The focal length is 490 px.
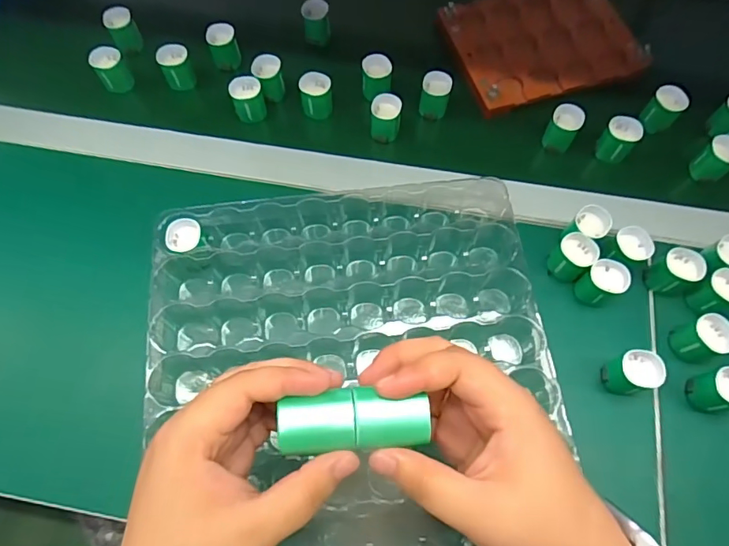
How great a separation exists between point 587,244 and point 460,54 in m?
0.256

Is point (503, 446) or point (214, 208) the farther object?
point (214, 208)

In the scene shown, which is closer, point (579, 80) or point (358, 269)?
point (358, 269)

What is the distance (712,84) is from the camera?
3.486 ft

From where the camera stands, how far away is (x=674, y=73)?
1.091 metres

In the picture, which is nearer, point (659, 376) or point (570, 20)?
point (659, 376)

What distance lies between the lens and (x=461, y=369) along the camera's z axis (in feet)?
0.739

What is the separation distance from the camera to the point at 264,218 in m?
0.418

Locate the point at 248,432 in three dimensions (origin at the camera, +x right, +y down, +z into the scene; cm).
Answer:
(-6.1, 8.5, 25.7)

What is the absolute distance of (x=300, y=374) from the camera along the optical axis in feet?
0.749

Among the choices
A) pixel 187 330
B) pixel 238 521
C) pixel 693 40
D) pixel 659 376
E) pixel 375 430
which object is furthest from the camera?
pixel 693 40

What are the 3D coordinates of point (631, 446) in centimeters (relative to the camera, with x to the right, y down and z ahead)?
(20.4, 13.3, 37.0)

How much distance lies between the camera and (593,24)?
21.07 inches

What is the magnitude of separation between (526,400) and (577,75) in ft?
1.342

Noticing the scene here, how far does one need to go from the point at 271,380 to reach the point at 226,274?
0.687 feet

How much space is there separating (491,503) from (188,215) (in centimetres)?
31.4

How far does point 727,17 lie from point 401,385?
123.7 centimetres

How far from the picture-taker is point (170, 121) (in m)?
0.543

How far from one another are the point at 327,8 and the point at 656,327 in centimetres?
44.9

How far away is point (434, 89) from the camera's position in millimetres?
480

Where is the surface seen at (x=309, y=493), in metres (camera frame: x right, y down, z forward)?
(-0.024, 0.098, 0.216)

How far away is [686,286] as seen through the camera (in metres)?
0.388

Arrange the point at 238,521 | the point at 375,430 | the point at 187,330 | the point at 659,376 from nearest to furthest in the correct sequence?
the point at 238,521
the point at 375,430
the point at 659,376
the point at 187,330
